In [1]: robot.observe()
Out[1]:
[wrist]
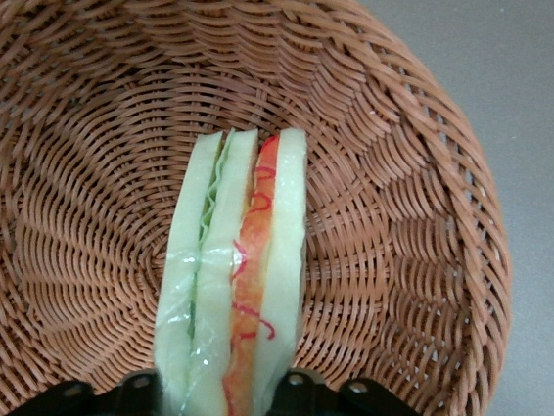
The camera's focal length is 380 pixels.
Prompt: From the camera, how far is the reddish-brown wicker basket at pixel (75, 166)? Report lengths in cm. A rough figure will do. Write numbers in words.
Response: twenty centimetres

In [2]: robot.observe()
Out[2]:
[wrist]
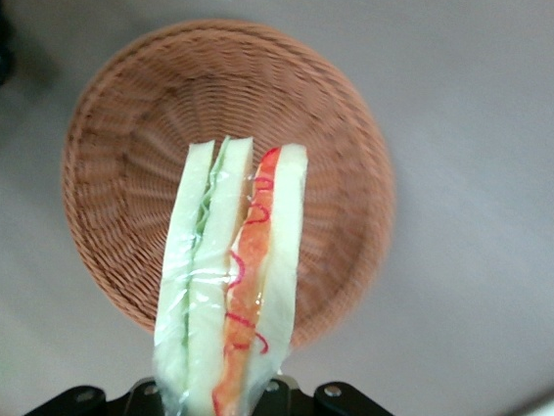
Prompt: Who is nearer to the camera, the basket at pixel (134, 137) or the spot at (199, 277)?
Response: the spot at (199, 277)

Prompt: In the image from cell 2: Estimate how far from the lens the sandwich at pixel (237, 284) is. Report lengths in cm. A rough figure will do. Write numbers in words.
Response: twelve centimetres

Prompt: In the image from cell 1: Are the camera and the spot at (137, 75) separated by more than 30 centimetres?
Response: no

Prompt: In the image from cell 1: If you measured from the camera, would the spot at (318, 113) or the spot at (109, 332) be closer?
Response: the spot at (318, 113)

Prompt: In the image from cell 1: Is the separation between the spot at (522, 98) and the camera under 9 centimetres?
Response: no

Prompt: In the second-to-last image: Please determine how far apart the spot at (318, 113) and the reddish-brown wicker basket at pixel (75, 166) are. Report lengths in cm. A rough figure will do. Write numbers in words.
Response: thirteen centimetres

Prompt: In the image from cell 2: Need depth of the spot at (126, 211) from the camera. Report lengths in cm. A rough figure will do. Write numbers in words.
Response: thirty-eight centimetres

